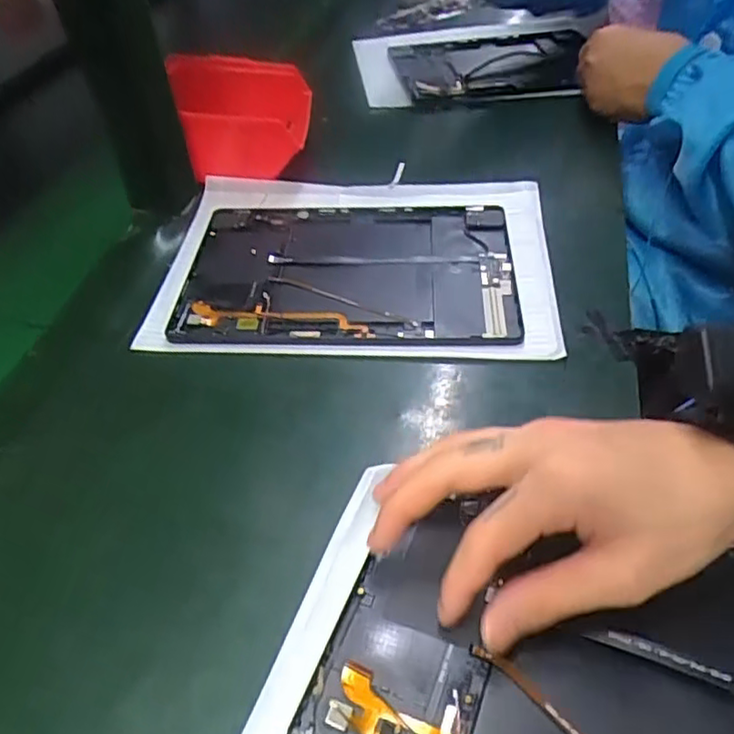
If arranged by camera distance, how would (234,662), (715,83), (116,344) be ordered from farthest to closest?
1. (715,83)
2. (116,344)
3. (234,662)

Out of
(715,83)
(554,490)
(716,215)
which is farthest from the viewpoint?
(716,215)

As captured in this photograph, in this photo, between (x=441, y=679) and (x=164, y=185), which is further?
(x=164, y=185)

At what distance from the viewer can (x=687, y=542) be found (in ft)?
0.812

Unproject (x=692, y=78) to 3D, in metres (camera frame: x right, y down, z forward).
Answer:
(0.267, -0.236, 0.523)

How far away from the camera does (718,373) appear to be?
0.816 ft

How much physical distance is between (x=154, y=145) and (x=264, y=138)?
85 mm

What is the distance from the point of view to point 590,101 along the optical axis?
62.1 cm

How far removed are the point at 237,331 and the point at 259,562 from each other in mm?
166

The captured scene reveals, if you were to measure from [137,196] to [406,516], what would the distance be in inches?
14.34

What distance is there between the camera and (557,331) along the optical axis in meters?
0.413

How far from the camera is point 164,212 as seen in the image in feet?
1.694

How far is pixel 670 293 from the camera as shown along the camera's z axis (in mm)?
680

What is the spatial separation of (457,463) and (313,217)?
0.297 m

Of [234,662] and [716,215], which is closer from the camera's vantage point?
[234,662]

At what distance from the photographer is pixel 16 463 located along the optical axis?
0.360 m

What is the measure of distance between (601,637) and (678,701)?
36 mm

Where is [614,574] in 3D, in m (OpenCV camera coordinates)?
(0.097, 0.081, 0.250)

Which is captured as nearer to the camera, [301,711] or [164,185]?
[301,711]

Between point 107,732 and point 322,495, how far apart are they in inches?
5.66

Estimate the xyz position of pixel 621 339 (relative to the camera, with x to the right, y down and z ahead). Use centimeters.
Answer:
(16.6, -1.8, 41.6)

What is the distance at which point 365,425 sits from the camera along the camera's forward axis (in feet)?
1.237

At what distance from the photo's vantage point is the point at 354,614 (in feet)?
0.955
